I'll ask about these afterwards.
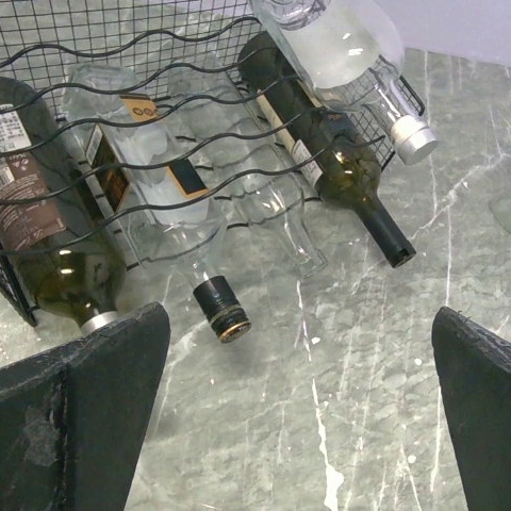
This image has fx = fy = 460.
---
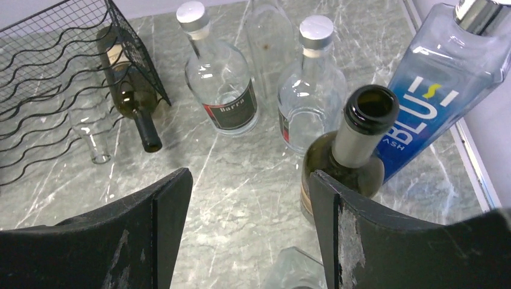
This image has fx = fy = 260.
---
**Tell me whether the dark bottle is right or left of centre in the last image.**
left

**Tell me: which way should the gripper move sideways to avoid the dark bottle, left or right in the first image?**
left

